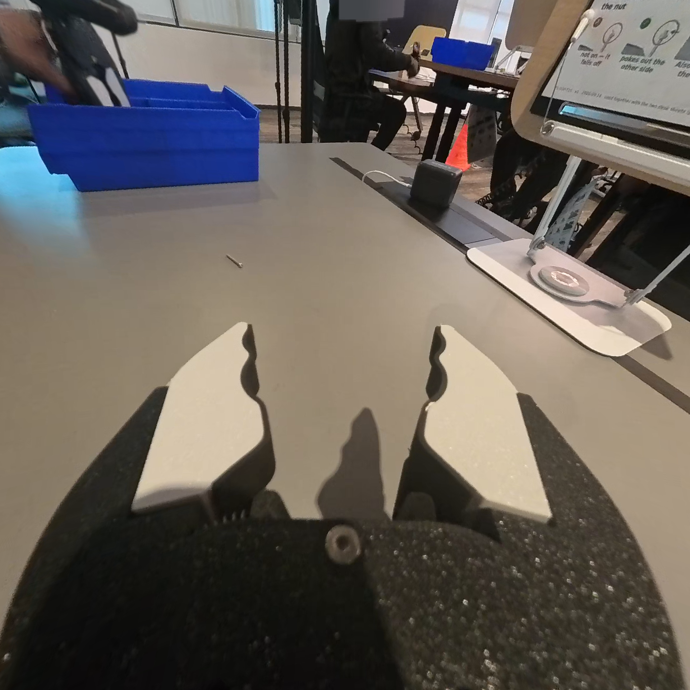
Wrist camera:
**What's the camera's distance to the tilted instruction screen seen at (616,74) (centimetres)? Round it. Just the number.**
27

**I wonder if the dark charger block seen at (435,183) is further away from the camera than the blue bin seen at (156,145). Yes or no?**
yes

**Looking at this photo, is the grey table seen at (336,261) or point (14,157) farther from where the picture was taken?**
point (14,157)

